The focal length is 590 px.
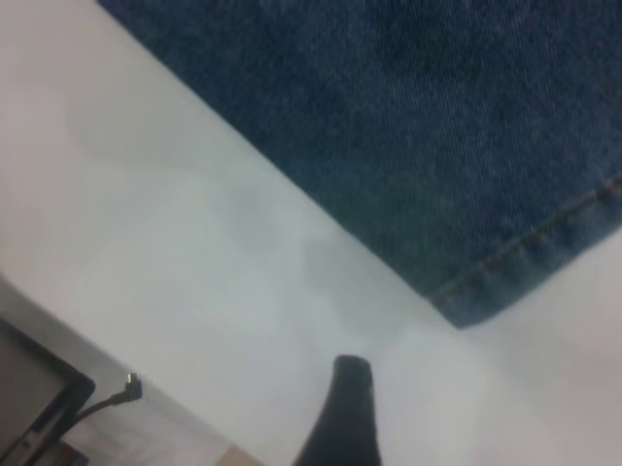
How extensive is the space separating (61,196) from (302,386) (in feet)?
0.38

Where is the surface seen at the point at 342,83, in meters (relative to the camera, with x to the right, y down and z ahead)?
(0.012, -0.049, 0.188)

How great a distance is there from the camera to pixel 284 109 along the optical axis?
19.3 cm

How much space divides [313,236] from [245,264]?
0.03 metres

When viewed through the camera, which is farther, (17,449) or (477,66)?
(17,449)

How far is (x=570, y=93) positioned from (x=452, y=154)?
0.04 metres

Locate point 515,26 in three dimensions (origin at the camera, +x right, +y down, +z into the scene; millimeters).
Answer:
(62, -63, 177)

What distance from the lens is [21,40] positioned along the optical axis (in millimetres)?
200

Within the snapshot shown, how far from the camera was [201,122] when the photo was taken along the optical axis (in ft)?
0.66

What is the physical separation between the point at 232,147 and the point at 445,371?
0.372ft

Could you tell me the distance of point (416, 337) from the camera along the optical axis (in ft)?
0.71

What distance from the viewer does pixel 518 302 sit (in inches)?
8.24

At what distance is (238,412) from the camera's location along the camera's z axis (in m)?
0.24

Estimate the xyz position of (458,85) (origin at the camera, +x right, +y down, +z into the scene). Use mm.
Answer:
(47, -47, 185)

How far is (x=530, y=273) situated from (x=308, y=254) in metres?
0.08

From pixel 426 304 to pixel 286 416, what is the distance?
7.3 centimetres

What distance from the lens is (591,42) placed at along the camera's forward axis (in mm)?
177

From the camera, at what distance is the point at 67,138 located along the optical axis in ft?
0.69

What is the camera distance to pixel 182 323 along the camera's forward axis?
0.23 metres

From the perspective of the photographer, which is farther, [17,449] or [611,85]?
[17,449]
